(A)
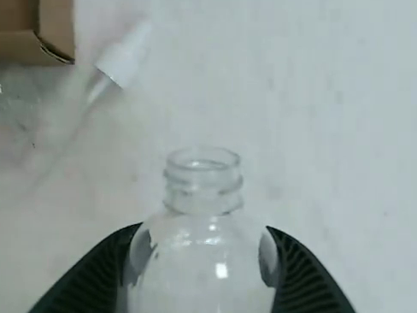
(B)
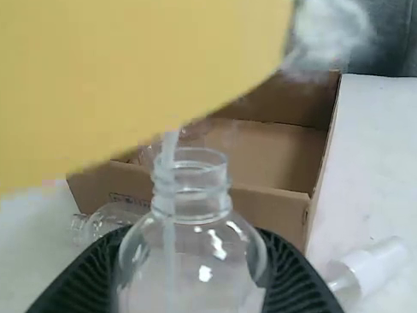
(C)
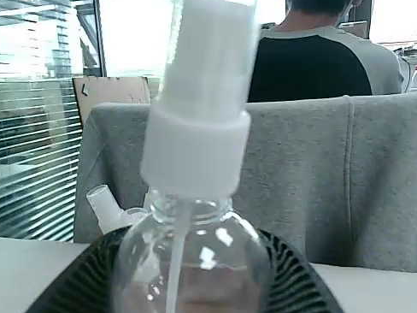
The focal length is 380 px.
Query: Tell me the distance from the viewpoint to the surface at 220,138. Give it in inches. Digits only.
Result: 3.2
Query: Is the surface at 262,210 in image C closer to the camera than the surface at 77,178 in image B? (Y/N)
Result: N.
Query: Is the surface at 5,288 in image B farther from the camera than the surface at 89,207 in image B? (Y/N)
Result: N.
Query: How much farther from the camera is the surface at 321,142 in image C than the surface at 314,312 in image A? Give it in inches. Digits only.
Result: 13.8
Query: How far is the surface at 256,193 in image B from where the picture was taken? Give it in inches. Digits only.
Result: 7.7
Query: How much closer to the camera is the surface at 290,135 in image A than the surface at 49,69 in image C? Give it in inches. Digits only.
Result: 48.5
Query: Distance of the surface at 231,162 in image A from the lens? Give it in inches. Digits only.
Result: 9.0
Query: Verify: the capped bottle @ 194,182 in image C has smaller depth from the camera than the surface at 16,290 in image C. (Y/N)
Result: Y.
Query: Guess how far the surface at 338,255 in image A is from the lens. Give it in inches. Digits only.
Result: 9.2
